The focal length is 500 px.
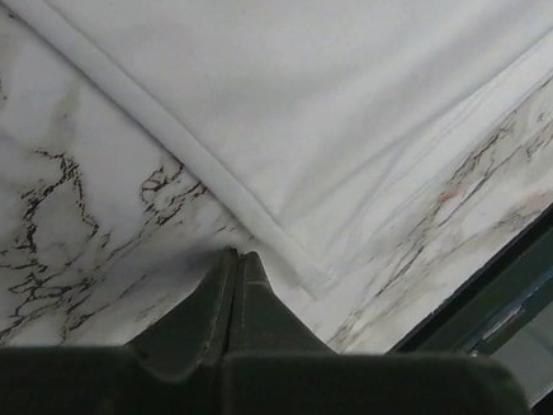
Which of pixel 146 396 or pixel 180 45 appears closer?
pixel 146 396

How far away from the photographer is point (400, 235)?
7.89 inches

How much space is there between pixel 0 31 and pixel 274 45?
0.178 ft

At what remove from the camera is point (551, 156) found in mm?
234

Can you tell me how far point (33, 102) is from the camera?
0.090 meters

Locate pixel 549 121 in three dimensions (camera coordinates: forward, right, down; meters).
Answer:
(0.209, 0.114, -0.036)

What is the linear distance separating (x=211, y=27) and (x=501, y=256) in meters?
0.254

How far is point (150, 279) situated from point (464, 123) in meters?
0.117

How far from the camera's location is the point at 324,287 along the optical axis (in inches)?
7.50

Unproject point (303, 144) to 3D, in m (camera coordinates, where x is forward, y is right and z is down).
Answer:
(0.133, 0.007, -0.017)

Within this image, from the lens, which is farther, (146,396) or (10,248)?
(10,248)

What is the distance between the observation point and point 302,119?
0.128 meters

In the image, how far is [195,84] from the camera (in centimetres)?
10.4

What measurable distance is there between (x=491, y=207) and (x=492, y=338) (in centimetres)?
17.7

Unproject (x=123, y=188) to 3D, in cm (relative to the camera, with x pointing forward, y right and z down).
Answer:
(11.2, -3.5, -0.4)

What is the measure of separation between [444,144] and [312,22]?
0.273ft

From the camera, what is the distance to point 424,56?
13.7cm

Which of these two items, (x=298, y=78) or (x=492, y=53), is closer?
(x=298, y=78)

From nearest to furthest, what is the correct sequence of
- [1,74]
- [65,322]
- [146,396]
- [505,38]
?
[146,396], [1,74], [65,322], [505,38]

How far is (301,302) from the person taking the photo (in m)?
0.191

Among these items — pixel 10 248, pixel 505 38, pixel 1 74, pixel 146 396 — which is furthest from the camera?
pixel 505 38

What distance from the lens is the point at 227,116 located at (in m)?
0.114

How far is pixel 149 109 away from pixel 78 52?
0.062 feet
